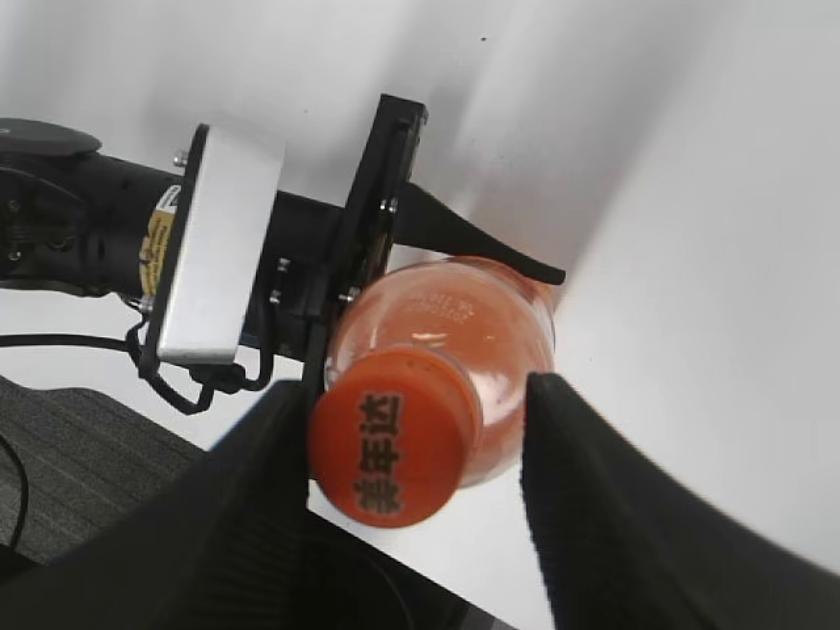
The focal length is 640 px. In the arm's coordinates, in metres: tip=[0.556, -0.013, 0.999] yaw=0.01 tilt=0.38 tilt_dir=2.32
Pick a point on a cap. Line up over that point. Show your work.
Cap: at (395, 448)
Spot straight below the gripper: (416, 425)
Gap right in the image ≈ -0.001 m
Gap up in the image ≈ 0.000 m
Image right, in the arm's axes = (cos(yaw), sin(yaw)) = (cos(0.01), sin(0.01)) = (1.000, 0.010)
Image up, in the arm's axes = (-sin(yaw), cos(yaw)) = (-0.010, 1.000)
Move = gap right · image right + gap up · image up = -0.001 · (1.000, 0.010) + 0.000 · (-0.010, 1.000) = (-0.001, 0.000) m
Target = tip + move = (0.556, -0.013) + (-0.001, 0.000) = (0.555, -0.013) m
Distance to move = √((-0.001)² + 0.000²) = 0.001 m
Lined up already (within 0.02 m)? 0.001 < 0.02, so yes
